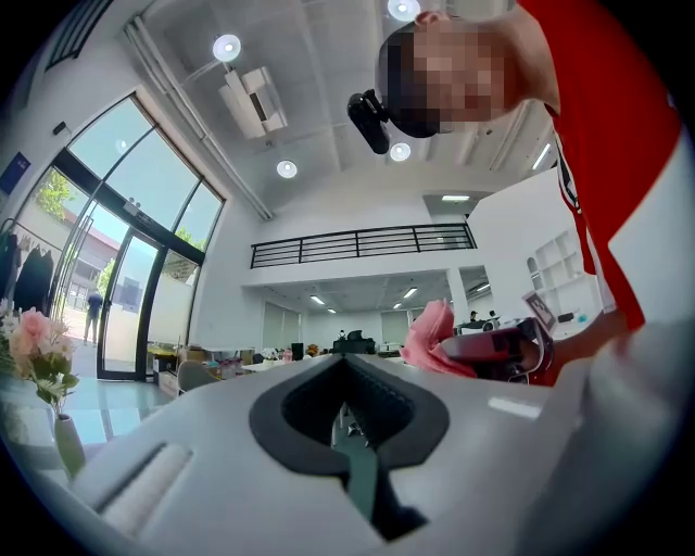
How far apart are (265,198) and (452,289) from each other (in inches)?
247.26

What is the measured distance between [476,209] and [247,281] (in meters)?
6.348

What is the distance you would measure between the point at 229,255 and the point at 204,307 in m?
1.451

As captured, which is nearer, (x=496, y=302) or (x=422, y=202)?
(x=496, y=302)

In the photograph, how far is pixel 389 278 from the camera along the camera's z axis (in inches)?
172.23

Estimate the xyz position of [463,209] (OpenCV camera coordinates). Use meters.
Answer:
(4.811, -2.709, 5.523)

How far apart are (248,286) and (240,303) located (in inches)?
19.89

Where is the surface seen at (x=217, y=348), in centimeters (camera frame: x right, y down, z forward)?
(-266.6, 152.8, 283.3)

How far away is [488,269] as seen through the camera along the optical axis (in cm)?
326.9

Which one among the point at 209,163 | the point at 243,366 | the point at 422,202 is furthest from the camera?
the point at 422,202

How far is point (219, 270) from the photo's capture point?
3.332 metres

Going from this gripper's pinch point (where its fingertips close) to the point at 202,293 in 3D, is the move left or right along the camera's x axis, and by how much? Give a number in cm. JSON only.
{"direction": "left", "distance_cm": 292.8}

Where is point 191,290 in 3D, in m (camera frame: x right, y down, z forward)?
(-3.211, 0.305, 2.752)

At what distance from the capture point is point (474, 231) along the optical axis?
143.66 inches

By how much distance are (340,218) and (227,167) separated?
3230 mm

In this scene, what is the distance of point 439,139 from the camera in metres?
3.954

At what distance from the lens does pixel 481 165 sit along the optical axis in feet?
14.617

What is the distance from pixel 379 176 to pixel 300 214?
2856 millimetres

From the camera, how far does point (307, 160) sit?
4.381 meters

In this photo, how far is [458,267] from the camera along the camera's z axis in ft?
11.279

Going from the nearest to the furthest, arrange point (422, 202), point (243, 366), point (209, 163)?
1. point (243, 366)
2. point (209, 163)
3. point (422, 202)

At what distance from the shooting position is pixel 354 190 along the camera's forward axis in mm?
4788

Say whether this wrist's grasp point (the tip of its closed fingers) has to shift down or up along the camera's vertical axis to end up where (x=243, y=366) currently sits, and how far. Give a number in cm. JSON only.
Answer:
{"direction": "down", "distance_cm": 87.1}

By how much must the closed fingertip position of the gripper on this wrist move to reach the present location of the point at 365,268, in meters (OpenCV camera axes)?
(0.488, -0.222, 3.622)

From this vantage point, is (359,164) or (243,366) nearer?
(243,366)

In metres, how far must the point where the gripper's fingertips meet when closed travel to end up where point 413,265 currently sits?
3.846
